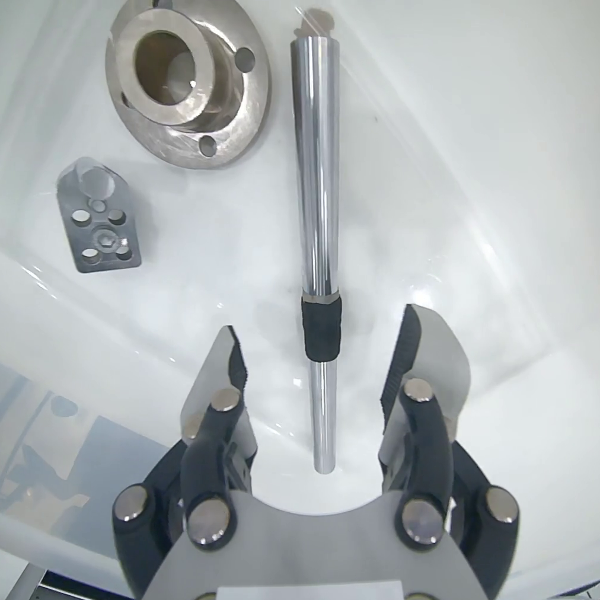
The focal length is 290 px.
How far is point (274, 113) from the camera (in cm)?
11.0
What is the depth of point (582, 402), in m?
0.196
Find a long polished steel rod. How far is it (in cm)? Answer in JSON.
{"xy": [314, 176], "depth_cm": 11.1}
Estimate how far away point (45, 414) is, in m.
0.191
